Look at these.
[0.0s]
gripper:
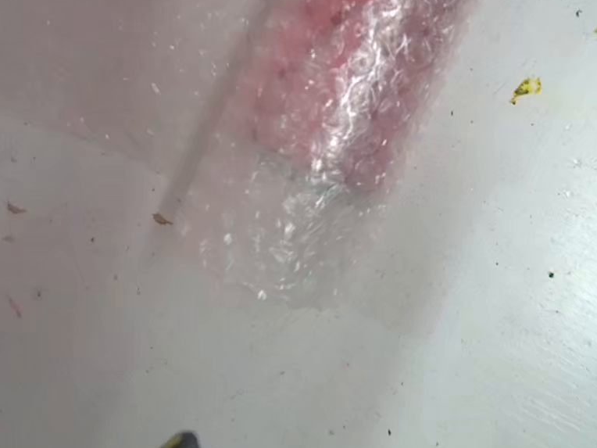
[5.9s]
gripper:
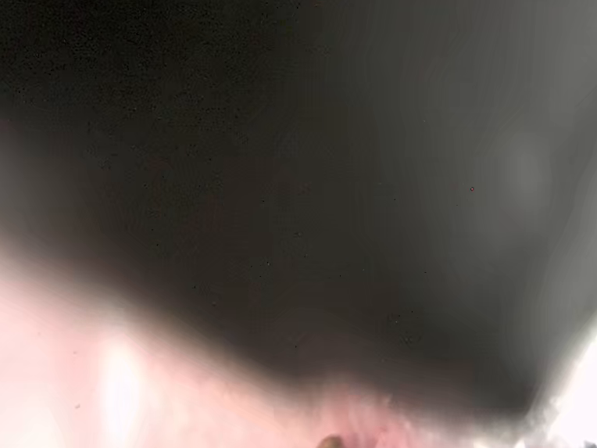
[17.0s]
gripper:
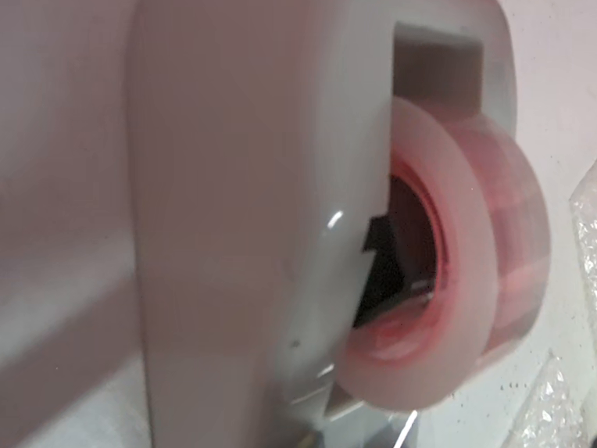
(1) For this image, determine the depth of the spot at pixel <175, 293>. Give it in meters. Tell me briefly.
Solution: Estimated at 0.102 metres.
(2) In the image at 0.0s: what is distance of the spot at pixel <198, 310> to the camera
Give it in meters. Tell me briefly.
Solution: 0.248 metres from the camera.
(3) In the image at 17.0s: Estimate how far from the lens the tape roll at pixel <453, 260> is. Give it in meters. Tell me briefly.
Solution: Close to 0.077 metres.
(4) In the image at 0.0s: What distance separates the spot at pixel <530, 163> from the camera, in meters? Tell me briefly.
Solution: Around 0.195 metres.
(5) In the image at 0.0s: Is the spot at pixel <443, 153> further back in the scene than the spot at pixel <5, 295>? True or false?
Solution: false
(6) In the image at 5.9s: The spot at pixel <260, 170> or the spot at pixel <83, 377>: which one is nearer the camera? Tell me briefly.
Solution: Going with the spot at pixel <260, 170>.
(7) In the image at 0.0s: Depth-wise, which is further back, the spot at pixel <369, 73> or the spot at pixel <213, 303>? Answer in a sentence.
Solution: It would be the spot at pixel <213, 303>.
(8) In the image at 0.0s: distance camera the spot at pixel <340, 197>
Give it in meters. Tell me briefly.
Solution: Roughly 0.159 metres from the viewpoint.
